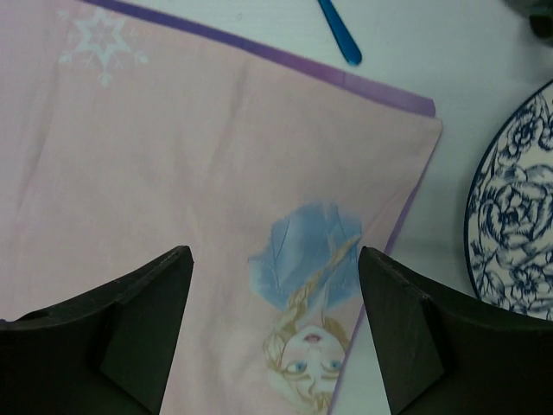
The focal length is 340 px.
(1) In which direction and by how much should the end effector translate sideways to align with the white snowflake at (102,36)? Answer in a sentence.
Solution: To line the gripper up with the white snowflake at (102,36), it needs to move 5.0 inches to the left.
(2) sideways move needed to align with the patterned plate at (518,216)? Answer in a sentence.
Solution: Lining my fingers up with the patterned plate at (518,216) takes a sideways move of 6.2 inches to the right.
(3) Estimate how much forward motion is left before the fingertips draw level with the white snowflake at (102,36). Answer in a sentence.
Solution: The forward distance from the fingertips along the approach axis to the white snowflake at (102,36) is 6.9 inches.
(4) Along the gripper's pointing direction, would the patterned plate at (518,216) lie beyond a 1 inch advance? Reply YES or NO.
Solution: YES.
